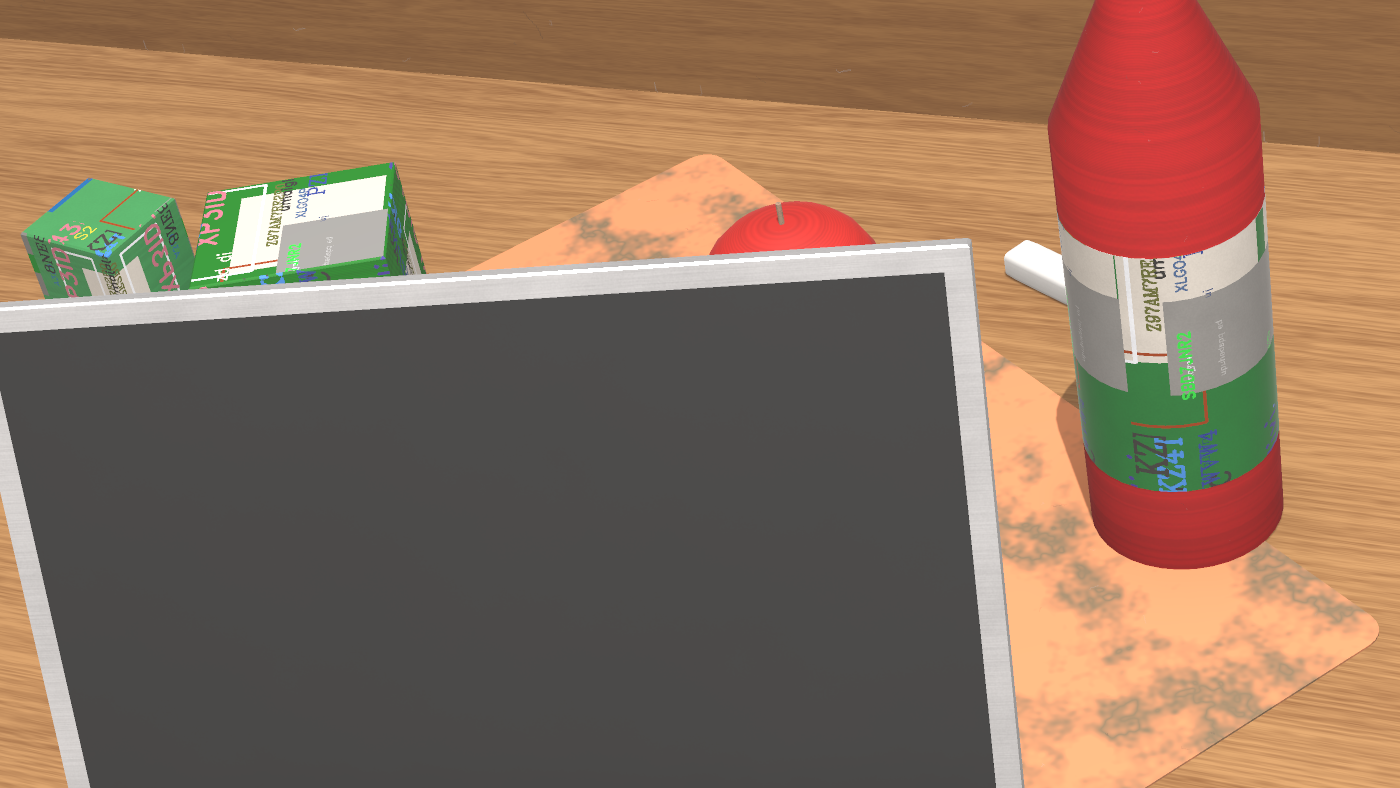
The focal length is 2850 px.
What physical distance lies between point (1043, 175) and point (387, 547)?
1.514 ft

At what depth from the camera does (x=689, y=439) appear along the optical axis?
0.969 meters

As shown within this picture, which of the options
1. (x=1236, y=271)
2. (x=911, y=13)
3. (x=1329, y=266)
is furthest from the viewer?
(x=911, y=13)

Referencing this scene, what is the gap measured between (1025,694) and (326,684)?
0.261 meters

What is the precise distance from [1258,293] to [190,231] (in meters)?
0.601

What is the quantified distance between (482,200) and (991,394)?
315 millimetres

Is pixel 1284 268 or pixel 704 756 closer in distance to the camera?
pixel 704 756

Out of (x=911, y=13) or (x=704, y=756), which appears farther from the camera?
(x=911, y=13)

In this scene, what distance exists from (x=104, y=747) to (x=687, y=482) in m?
0.252

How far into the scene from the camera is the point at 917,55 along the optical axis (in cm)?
169.5

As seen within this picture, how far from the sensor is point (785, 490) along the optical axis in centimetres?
97.0

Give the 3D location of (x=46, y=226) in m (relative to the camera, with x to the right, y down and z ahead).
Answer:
(-0.253, -0.065, 1.104)

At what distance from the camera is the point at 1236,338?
3.446 ft

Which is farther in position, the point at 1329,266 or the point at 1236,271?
the point at 1329,266

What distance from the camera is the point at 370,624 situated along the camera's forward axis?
101.7 cm

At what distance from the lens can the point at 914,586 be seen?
3.199 ft

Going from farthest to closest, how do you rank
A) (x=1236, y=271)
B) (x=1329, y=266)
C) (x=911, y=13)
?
(x=911, y=13)
(x=1329, y=266)
(x=1236, y=271)

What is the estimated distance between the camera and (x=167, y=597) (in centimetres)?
102.7

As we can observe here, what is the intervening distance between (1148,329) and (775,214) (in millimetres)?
226

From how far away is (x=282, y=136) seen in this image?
149.0 centimetres

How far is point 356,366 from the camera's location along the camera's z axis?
980mm

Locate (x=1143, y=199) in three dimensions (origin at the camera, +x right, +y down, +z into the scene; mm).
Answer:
(157, -69, 1006)

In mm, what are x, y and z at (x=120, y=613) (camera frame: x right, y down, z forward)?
(-210, 80, 1033)
